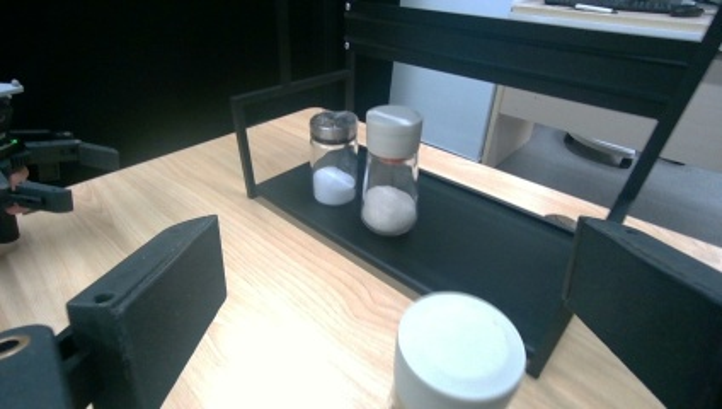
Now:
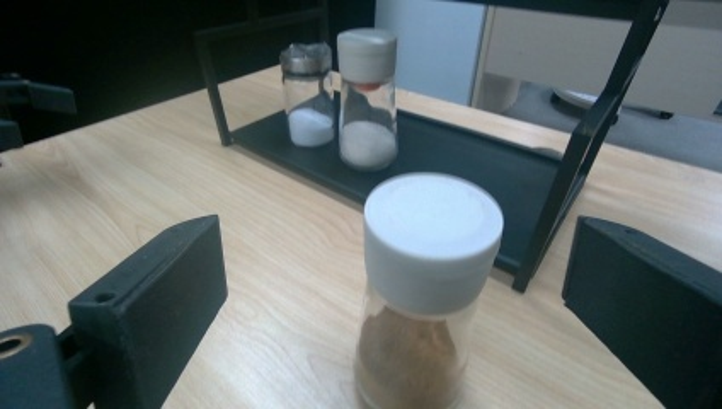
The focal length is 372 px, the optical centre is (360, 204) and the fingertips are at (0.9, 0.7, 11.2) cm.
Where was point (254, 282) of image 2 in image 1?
[276, 347]
